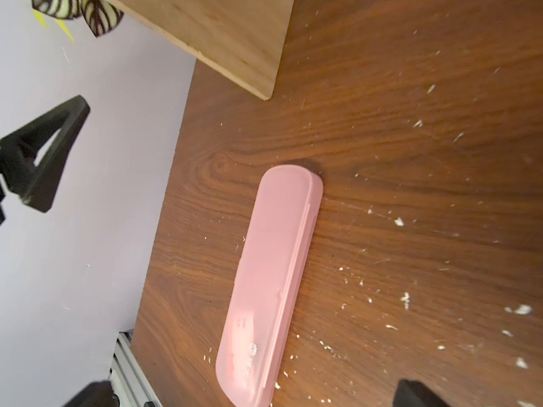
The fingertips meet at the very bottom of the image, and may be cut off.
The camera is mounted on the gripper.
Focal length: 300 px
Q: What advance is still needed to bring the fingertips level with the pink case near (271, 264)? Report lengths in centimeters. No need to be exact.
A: 18 cm in the pointing direction.
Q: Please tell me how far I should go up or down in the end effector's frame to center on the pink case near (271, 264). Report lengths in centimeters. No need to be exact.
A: You'd move 7 cm down.
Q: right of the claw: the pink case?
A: Yes.
